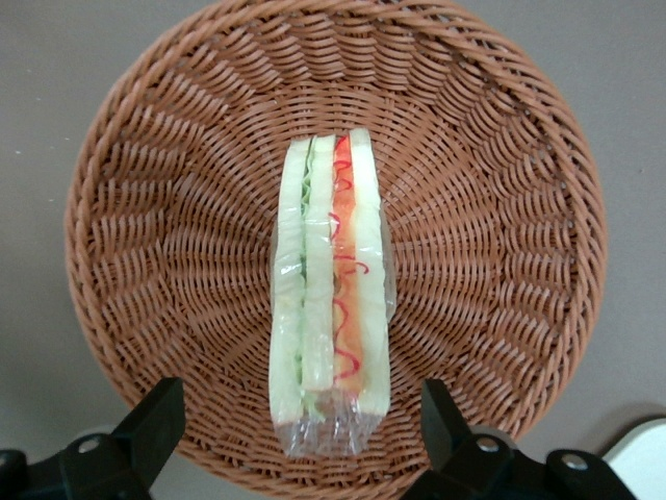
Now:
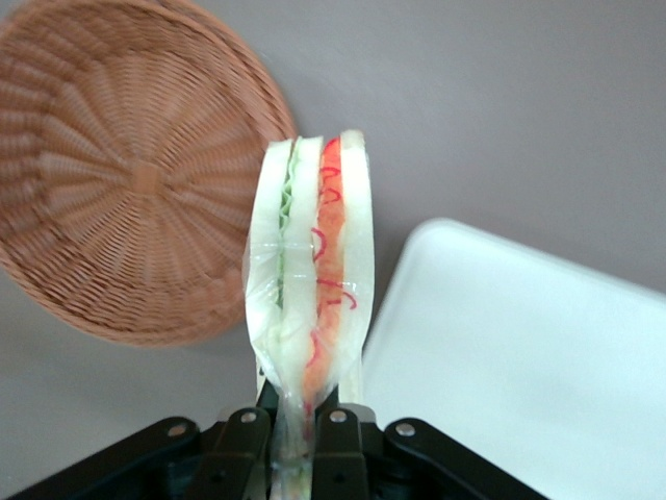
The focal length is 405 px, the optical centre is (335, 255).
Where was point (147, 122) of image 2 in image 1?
hidden
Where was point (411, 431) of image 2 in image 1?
on the gripper
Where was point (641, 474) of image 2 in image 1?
out of view
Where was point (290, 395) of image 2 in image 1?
moved
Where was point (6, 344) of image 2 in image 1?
[30, 399]
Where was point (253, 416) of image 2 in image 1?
on the gripper
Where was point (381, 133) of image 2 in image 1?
[647, 292]
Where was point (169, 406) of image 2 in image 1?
out of view
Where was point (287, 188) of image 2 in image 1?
moved
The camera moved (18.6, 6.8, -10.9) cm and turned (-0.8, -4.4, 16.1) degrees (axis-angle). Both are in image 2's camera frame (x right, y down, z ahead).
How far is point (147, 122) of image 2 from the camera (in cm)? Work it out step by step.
Same point in image 1: hidden, so can't triangulate
Estimated depth ~ 35.6 cm
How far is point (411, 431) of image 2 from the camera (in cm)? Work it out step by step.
Same point in image 1: it moves with the camera, so can't triangulate
Estimated depth ~ 10.7 cm
